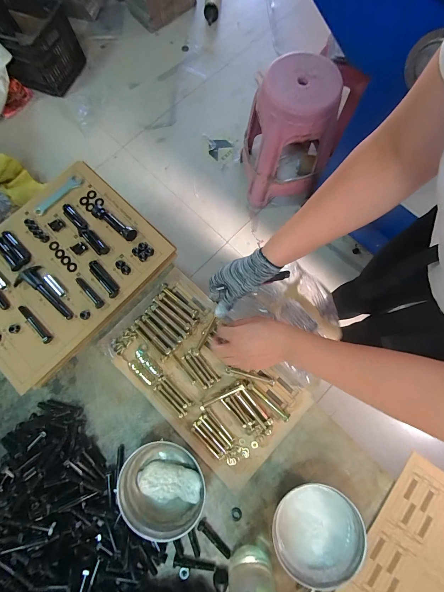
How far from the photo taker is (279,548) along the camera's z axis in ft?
1.447

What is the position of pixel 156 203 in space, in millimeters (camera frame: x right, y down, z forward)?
(-360, -512, 1506)

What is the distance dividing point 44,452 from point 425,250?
0.756m

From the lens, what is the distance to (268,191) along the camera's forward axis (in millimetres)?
1321

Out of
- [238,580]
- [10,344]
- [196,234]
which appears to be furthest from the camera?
[196,234]

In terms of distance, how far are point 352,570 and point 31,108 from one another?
2437 mm

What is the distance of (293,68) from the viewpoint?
1.007 metres

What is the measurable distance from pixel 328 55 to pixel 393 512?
1.442 metres

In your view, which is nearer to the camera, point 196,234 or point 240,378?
point 240,378

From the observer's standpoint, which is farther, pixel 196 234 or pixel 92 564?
pixel 196 234

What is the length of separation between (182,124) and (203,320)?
154.6 cm

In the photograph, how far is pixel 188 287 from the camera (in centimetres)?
57.2

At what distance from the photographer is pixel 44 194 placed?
1570 millimetres

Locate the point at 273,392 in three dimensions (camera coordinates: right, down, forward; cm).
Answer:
(10.2, 19.1, 53.6)

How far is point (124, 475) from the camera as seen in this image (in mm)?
483

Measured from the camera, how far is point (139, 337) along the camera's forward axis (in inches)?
21.97

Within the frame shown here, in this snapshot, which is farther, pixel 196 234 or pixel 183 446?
pixel 196 234

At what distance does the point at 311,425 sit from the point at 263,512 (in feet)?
0.583

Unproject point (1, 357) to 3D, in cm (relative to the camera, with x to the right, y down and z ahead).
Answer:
(-42.4, 11.8, 52.4)

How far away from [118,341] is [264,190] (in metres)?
1.043

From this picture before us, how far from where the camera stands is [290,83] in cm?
100.4

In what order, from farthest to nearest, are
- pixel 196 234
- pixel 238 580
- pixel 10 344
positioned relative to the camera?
pixel 196 234
pixel 10 344
pixel 238 580

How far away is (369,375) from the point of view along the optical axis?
330mm
